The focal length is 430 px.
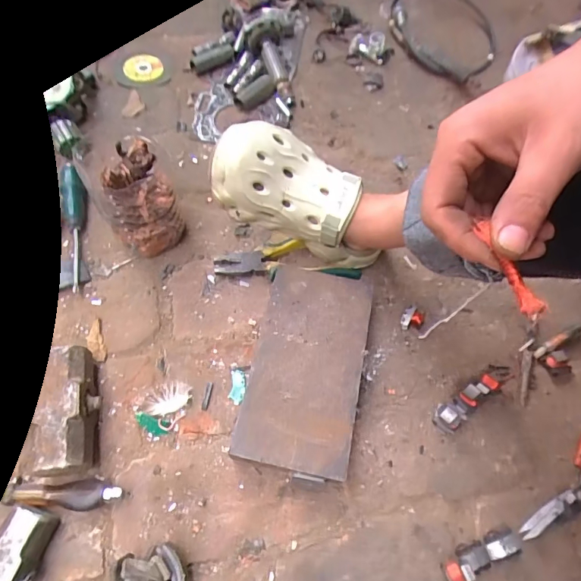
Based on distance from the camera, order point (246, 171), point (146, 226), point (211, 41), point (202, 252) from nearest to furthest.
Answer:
point (246, 171), point (146, 226), point (202, 252), point (211, 41)

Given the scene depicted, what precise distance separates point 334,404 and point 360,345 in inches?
2.79

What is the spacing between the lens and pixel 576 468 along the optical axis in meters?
0.494

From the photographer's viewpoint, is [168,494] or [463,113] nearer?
[463,113]

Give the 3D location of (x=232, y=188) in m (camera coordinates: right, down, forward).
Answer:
(-0.057, -0.101, 0.429)

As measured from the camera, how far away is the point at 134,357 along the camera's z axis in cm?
51.1

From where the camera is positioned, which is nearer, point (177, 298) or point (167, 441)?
point (167, 441)

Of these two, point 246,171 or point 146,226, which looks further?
point 146,226

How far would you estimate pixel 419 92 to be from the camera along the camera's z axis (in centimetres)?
70.3

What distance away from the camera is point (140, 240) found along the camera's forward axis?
1.703 ft

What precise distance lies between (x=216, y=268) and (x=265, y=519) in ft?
0.953

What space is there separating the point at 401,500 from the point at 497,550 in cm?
10.1

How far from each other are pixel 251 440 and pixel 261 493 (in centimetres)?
7.6

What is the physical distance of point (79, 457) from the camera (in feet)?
1.392

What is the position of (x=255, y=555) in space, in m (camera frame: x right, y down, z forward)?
(-0.035, 0.267, 0.438)

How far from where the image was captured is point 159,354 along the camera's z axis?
518 mm

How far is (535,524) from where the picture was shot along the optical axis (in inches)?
18.22

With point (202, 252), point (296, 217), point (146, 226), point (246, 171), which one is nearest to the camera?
point (246, 171)

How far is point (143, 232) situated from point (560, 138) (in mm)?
431

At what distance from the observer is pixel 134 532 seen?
0.438 metres

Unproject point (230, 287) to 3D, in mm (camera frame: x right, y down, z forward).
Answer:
(-76, -4, 557)

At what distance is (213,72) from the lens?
2.197 feet

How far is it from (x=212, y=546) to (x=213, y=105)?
57.5cm
